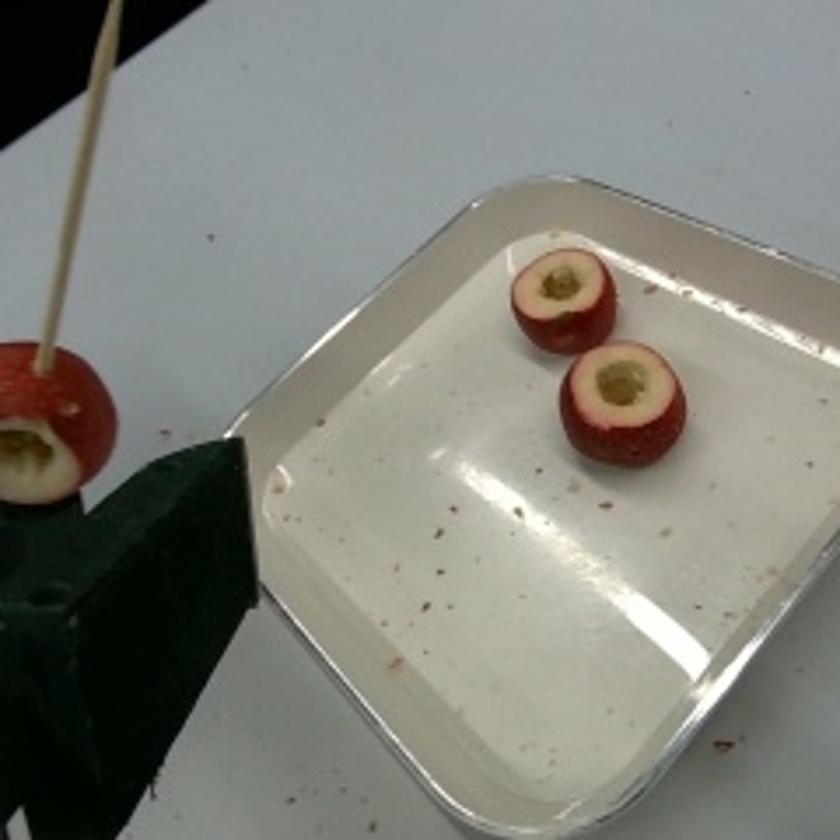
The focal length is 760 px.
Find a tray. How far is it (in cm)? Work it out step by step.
Pixel: (533, 596)
Edges: (352, 692), (787, 257)
Span in pixels = √((787 − 352)² + (692 − 257)²) = 615 px
Actual span ≈ 15.0 cm
Depth = focal length × actual span / span in pixels = 760 × 15.0 / 615 = 18.5 cm
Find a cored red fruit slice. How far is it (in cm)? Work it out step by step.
Pixel: (22, 425)
Edges: (26, 344), (26, 502)
Span in pixels = 502 − 344 = 158 px
Actual span ≈ 3.2 cm
Depth = focal length × actual span / span in pixels = 760 × 3.2 / 158 = 15.4 cm
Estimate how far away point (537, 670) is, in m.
0.17
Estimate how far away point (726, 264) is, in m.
0.21
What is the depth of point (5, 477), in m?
0.15
